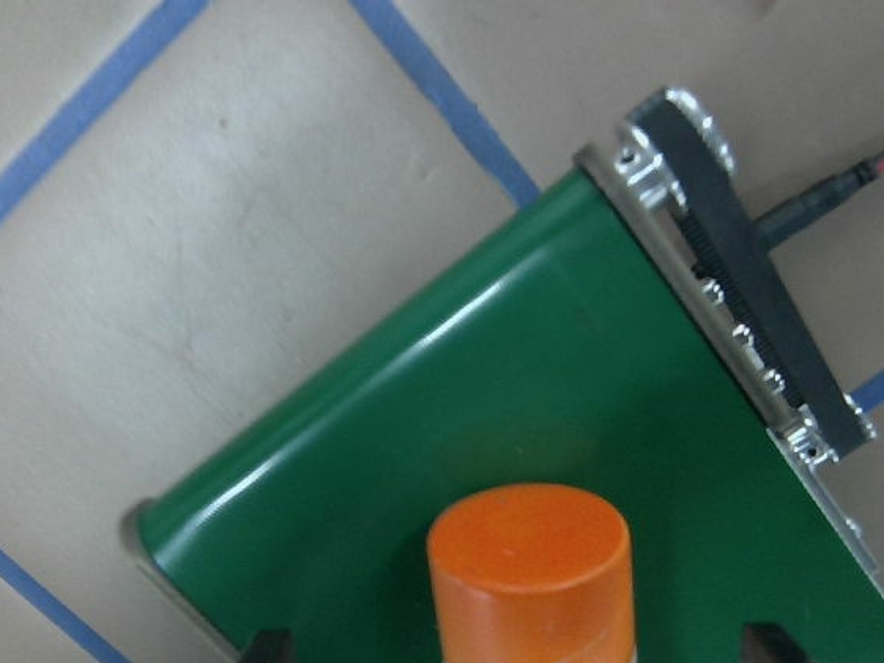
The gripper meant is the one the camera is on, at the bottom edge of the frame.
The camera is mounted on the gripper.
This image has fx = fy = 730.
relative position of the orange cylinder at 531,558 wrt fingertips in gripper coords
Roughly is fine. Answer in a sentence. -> In the tool frame, the orange cylinder at 531,558 is offset from the fingertips by 0 centimeters right, 2 centimeters up and 0 centimeters forward.
